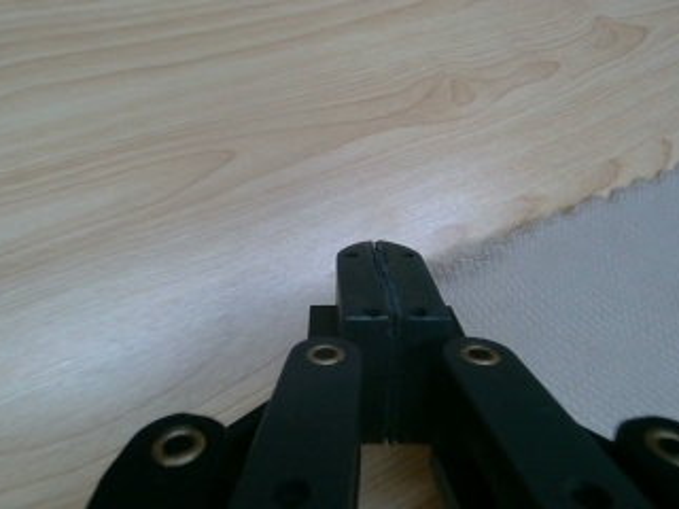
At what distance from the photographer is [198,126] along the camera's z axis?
176mm

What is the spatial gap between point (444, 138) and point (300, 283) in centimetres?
8.9

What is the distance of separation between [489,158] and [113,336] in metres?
0.156

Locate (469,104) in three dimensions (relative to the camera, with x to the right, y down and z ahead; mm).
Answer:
(57, -66, 204)

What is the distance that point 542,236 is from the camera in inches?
7.09

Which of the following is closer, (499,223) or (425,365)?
(425,365)

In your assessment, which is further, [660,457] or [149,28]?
[149,28]

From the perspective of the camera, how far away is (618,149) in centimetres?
20.7

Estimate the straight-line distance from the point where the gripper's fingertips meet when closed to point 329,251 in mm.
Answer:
51

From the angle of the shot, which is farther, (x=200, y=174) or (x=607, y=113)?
(x=607, y=113)

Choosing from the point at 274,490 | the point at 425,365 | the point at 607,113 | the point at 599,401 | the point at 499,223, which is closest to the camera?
the point at 274,490

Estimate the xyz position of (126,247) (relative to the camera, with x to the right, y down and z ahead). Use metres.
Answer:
(-0.071, -0.002, 0.152)

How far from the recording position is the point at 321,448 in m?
0.054

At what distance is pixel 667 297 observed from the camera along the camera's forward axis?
0.177 metres

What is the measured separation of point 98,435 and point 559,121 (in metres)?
0.215

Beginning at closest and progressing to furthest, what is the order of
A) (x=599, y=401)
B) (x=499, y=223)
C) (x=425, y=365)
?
(x=425, y=365)
(x=599, y=401)
(x=499, y=223)

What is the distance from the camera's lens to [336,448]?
2.14 inches

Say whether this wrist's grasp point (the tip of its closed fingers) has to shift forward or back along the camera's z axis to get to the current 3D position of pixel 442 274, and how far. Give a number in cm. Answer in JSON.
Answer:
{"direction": "forward", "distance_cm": 5.3}

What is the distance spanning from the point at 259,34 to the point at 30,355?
15.4cm

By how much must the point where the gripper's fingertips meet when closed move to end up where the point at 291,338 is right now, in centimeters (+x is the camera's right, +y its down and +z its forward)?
(-2.2, 1.9, 3.4)

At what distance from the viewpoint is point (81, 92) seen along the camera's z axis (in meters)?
0.174

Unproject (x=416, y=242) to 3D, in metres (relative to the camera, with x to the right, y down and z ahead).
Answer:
(0.028, -0.004, 0.170)

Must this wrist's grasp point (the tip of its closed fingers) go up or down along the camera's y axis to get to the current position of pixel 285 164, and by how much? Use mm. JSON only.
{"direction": "up", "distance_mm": 42}

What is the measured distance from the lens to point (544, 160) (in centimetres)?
19.7

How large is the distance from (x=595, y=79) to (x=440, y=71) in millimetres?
79

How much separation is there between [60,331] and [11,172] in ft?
0.204

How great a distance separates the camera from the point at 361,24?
0.703 ft
